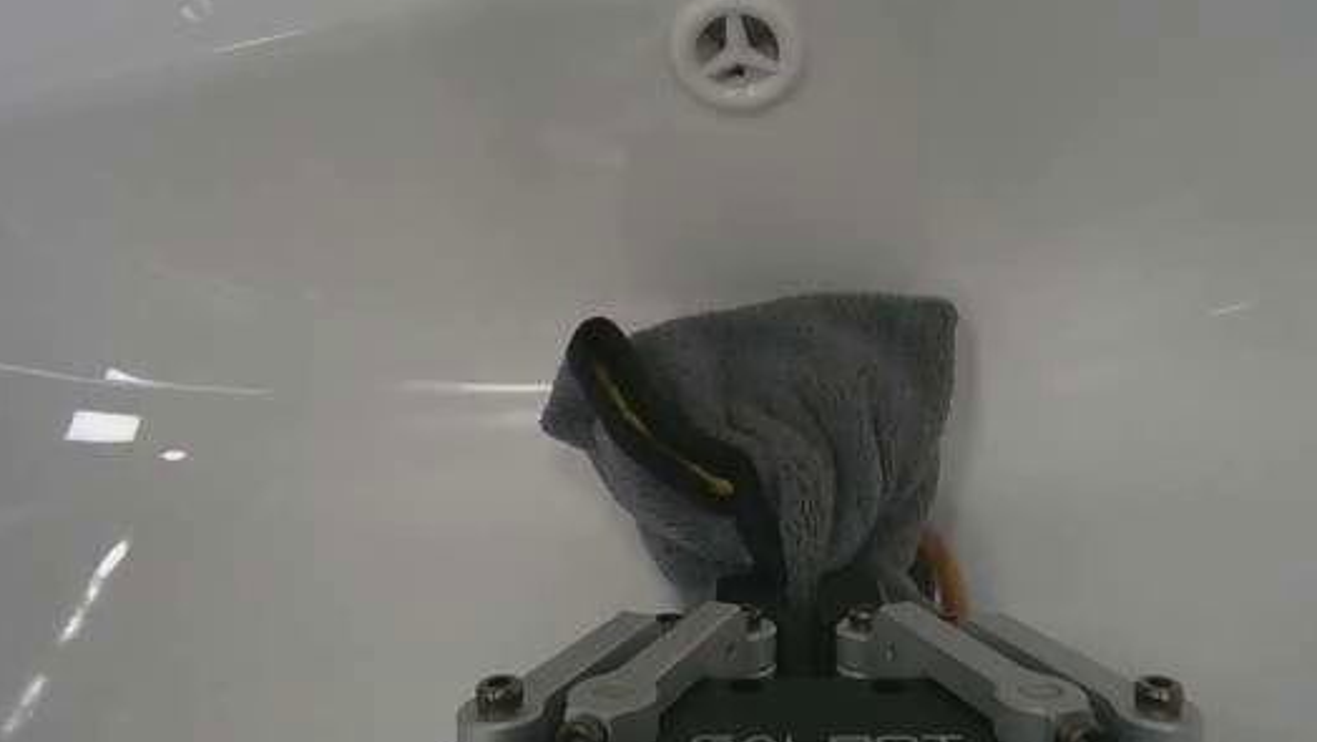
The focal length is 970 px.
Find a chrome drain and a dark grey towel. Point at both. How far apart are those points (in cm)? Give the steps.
Chrome drain: pixel (737, 38), depth: about 20.7 cm
Dark grey towel: pixel (825, 386), depth: about 19.6 cm
Gap across the image: about 7.6 cm
Depth gap = 20.7 - 19.6 = 1.1 cm
Distance = sqrt(gap across the image^2 + depth gap^2) = sqrt(7.6^2 + 1.1^2) = 7.7 cm
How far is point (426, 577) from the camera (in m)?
0.260
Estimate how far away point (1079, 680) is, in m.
0.129
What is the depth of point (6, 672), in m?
0.266
